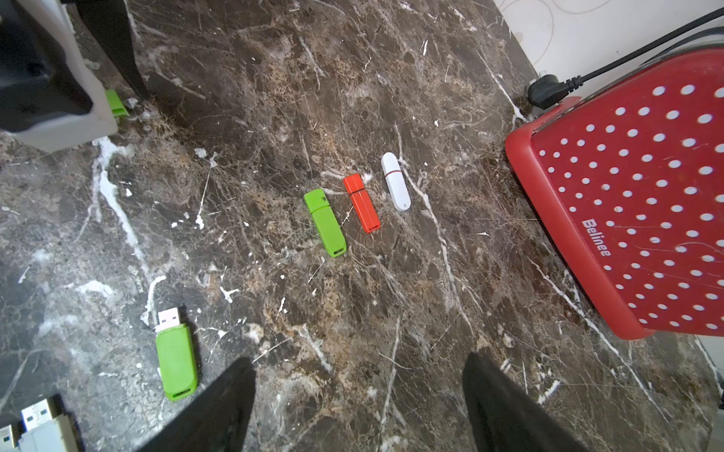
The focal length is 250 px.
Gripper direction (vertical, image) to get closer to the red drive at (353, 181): up.
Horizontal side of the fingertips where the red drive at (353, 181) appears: left
